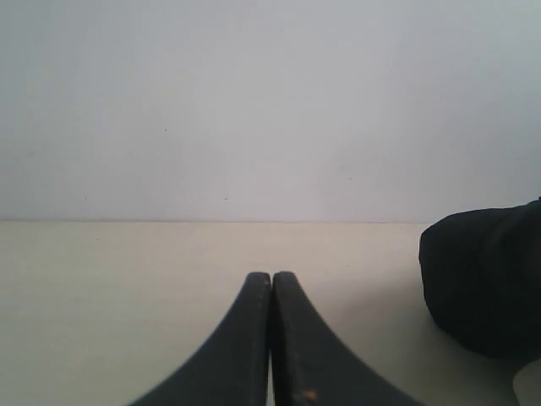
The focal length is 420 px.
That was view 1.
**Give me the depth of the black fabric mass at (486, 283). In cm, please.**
35.8 cm

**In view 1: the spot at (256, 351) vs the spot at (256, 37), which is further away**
the spot at (256, 37)

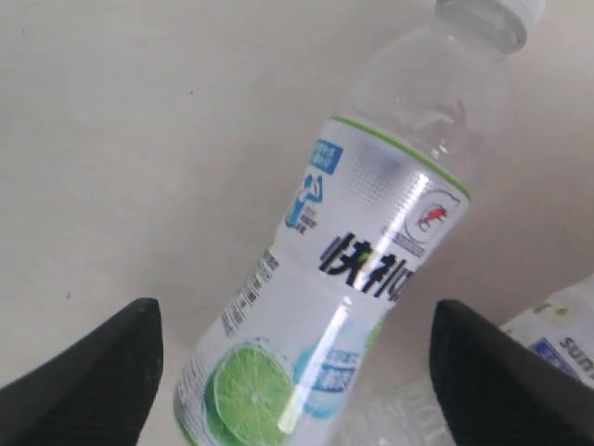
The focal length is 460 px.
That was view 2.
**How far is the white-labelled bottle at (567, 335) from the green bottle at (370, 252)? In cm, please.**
7.4 cm

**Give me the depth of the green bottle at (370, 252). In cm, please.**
17.6 cm

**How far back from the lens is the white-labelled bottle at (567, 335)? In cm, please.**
16.4 cm

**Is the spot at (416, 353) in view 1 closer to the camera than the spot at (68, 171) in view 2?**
no

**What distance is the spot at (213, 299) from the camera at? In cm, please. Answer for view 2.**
25.9 cm

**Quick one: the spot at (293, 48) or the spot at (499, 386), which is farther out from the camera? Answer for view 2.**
the spot at (293, 48)

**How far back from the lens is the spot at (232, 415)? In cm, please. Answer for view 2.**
17.4 cm

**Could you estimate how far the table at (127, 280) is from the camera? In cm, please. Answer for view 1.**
56.8 cm

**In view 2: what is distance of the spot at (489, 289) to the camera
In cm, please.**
22.2 cm

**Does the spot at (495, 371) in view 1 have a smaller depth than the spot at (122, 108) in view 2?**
no

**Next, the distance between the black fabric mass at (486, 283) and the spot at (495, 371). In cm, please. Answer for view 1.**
11.5 cm

